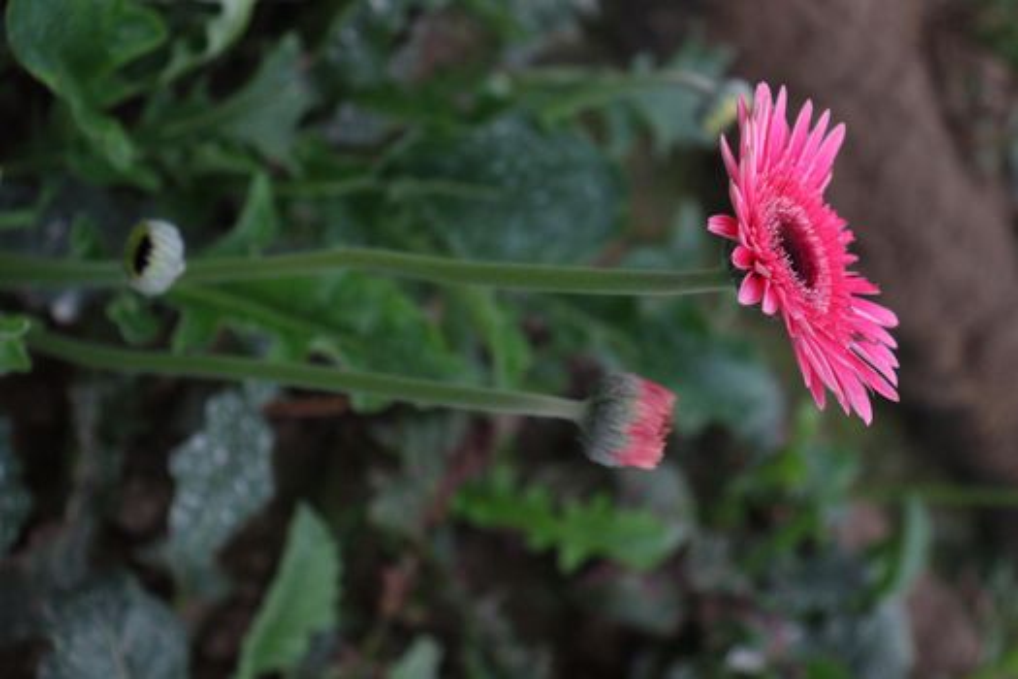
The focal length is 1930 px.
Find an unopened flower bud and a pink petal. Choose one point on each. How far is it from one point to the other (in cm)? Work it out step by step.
Unopened flower bud: at (627, 421), depth ≈ 49.6 cm
Pink petal: at (778, 129), depth ≈ 47.2 cm
Offset in the image plane ≈ 8.1 cm
Depth offset = 49.6 − 47.2 = 2.4 cm
Total distance = √(offset in the image plane² + depth offset²) = √(8.1² + 2.4²) = 8.4 cm
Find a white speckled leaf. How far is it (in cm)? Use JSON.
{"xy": [218, 485], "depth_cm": 68.3}
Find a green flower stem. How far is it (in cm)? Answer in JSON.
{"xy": [303, 379], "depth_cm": 53.8}
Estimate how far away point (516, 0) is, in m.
0.84
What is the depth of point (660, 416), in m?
0.50
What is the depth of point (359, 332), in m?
0.66
